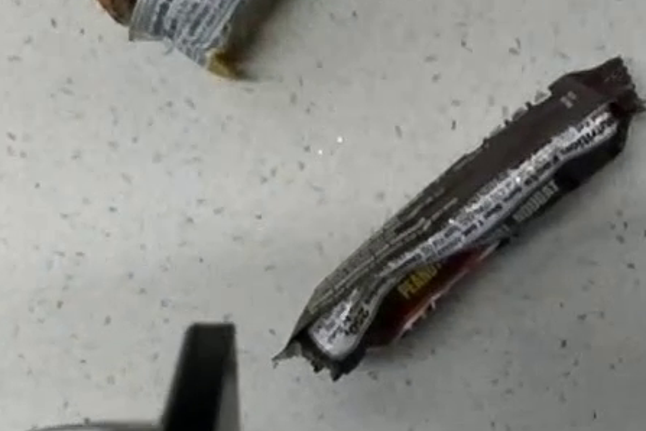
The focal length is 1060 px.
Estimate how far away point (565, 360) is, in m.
0.360
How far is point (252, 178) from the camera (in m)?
0.343
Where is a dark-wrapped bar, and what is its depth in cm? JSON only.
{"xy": [466, 219], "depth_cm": 32.0}
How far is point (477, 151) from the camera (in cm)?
32.9
